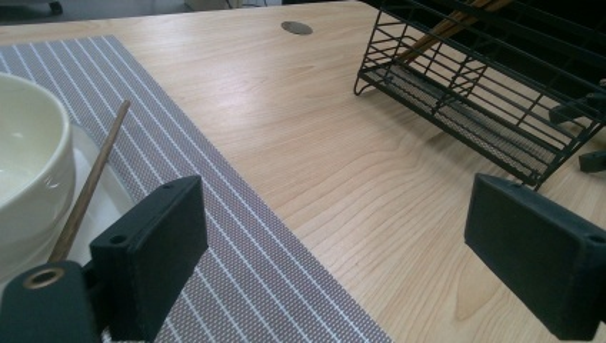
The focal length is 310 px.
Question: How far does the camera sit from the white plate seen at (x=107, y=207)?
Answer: 0.193 metres

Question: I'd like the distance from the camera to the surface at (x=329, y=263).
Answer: 0.201 metres

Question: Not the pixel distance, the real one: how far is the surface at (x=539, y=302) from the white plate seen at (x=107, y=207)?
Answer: 0.215 metres

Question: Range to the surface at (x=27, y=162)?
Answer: 0.185 metres

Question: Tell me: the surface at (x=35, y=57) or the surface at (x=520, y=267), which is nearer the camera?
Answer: the surface at (x=520, y=267)

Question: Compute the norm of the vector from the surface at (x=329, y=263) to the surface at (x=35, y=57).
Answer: 0.328 metres

